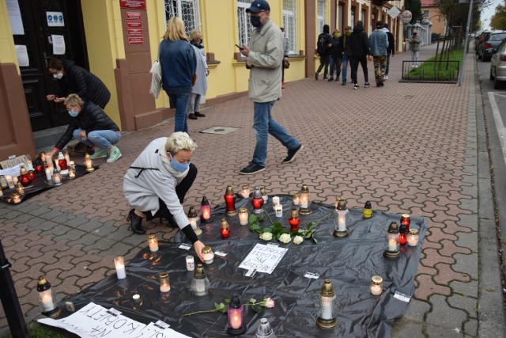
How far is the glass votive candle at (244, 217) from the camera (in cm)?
425.8
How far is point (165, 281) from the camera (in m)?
3.215
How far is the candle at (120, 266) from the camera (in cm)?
339.6
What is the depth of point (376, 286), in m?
3.018
